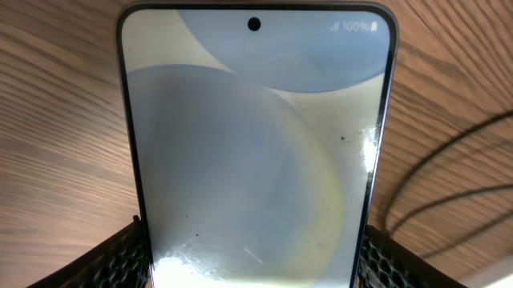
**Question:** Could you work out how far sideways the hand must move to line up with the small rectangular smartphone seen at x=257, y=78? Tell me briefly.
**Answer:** Roughly 0.1 centimetres to the right.

